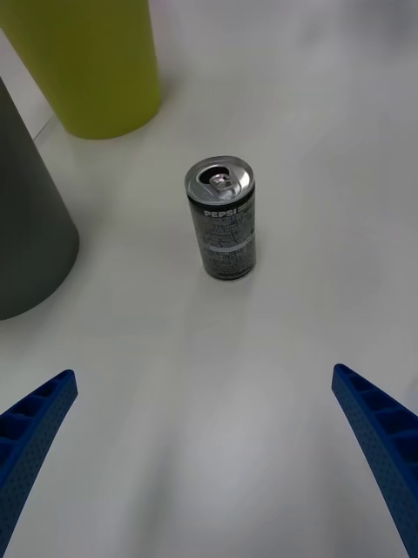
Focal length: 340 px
(1) 7 centimetres of clearance, enough for the can seen at x=222, y=217? True or false?
Solution: True
(2) Looking at this picture, how long is the can seen at x=222, y=217 (centimetres)?
Solution: Approximately 10.9 centimetres
(3) Find the real distance, not the image one, between the can seen at x=222, y=217 and the gray bin seen at x=26, y=226. Measure in centimetres.
Solution: Approximately 16.4 centimetres
(4) What distance is the gray bin seen at x=26, y=226 from the camera at (centimetres)?
Solution: Approximately 28.3 centimetres
